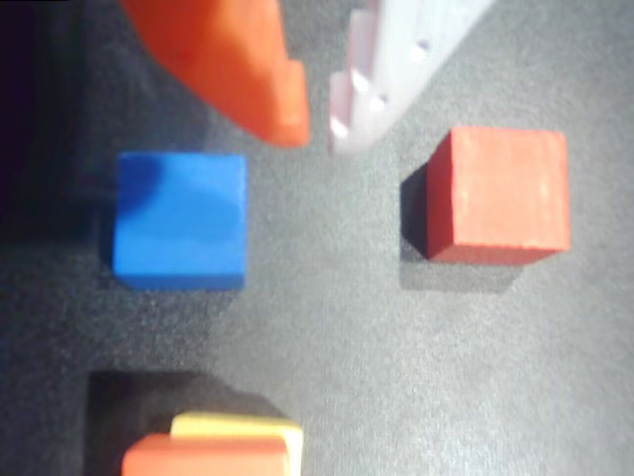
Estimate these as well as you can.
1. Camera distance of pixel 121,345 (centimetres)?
approx. 18.3 centimetres
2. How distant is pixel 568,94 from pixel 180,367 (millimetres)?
approx. 148 millimetres
